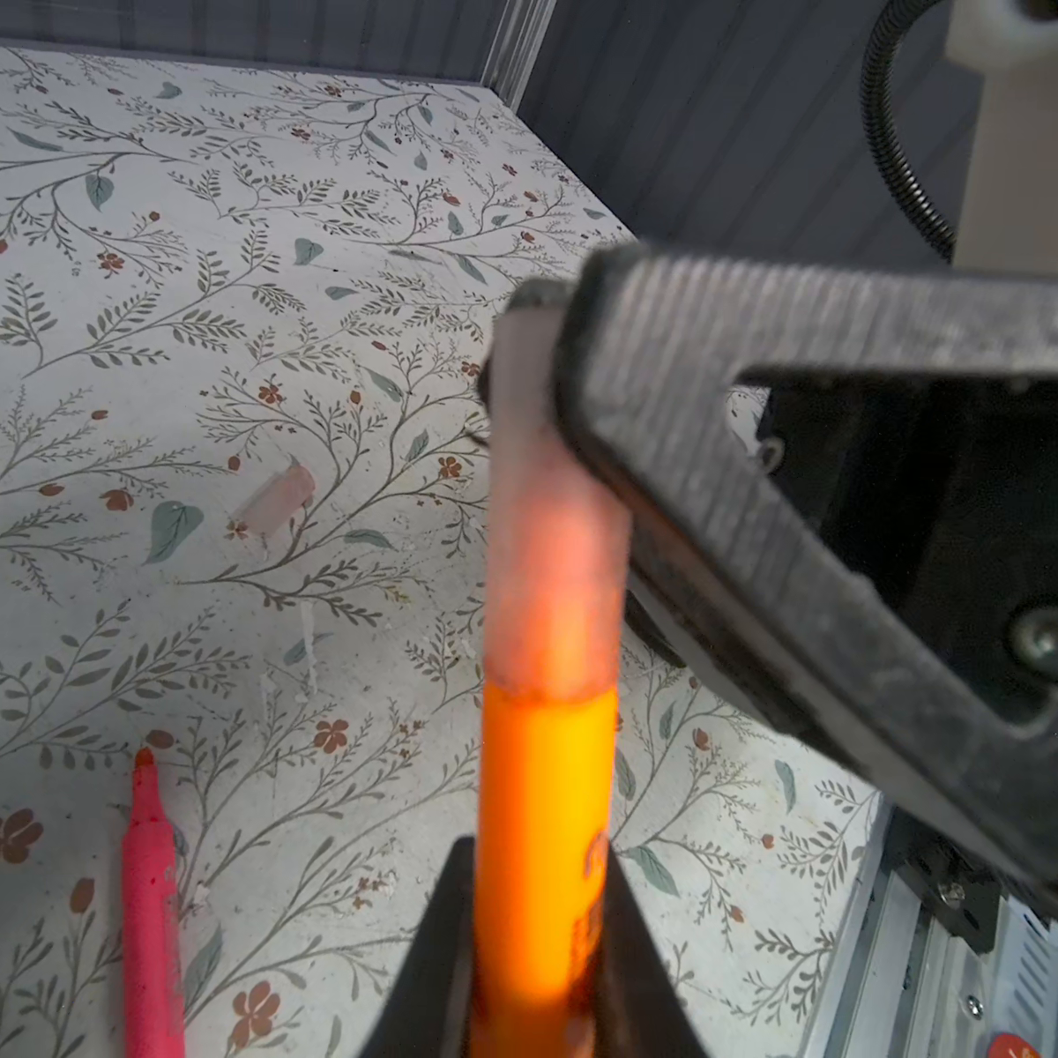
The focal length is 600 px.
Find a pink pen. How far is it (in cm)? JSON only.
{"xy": [146, 850], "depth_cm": 19.5}
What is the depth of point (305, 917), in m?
0.215
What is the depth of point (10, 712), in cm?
20.9
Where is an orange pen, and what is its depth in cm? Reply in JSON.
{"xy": [522, 901], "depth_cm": 6.2}
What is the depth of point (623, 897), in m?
0.071
